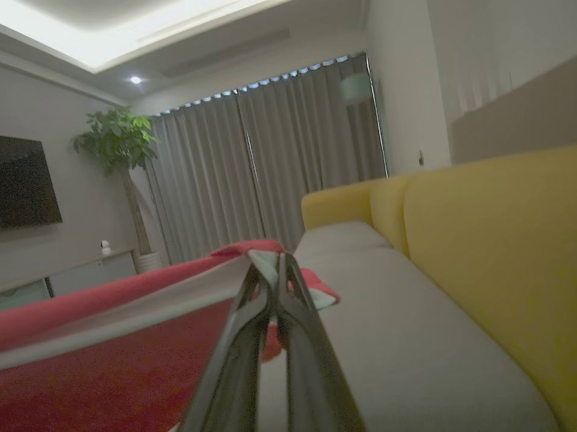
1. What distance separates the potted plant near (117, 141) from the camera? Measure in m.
~2.957 m
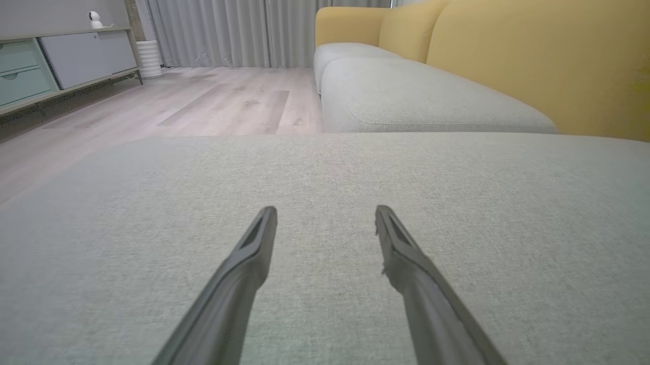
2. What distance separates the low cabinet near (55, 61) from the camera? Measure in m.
~1.452 m
